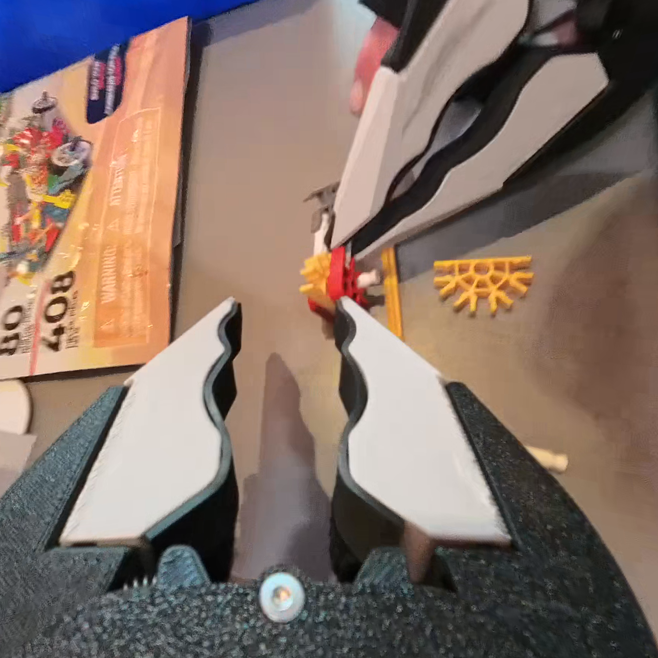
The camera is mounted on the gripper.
Between the surface at 598,365 and the printed toy bag @ 14,231, the object deeper in the scene is the printed toy bag @ 14,231.
Between the surface at 178,185 and the surface at 580,320, the object deeper in the scene is the surface at 178,185.
Between the surface at 106,34 and the grey table @ 268,140, the object deeper in the scene is the surface at 106,34.
Between the surface at 537,220 and the surface at 464,167, the object deeper in the scene is the surface at 537,220.
The grey table @ 268,140 and the printed toy bag @ 14,231 are 179 mm apart.
